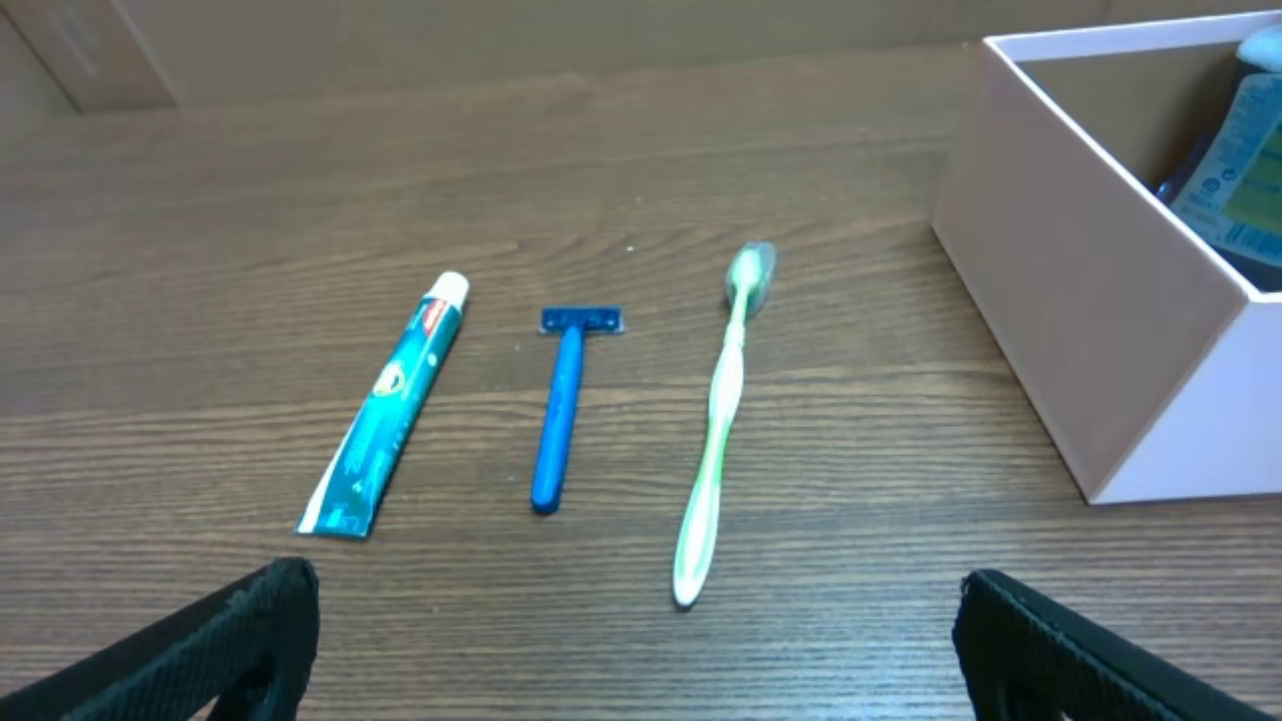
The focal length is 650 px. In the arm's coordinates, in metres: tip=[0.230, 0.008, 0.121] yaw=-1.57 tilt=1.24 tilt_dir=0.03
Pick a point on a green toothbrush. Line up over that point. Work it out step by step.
Green toothbrush: at (750, 271)
Going straight down, the gripper lands: below the image
Gap right in the image ≈ 0.044 m
Gap up in the image ≈ 0.218 m
Image right, in the arm's axes = (cos(yaw), sin(yaw)) = (cos(-1.57), sin(-1.57)) = (0.001, -1.000)
Image up, in the arm's axes = (-sin(yaw), cos(yaw)) = (1.000, 0.001)
Move = gap right * image right + gap up * image up = 0.044 * (0.001, -1.000) + 0.218 * (1.000, 0.001) = (0.218, -0.044) m
Target = tip + move = (0.230, 0.008) + (0.218, -0.044) = (0.448, -0.036) m
Distance to move = sqrt(0.218^2 + (-0.044)^2) = 0.222 m
Lined up already (within 0.02 m)? 0.222 >= 0.02, so no
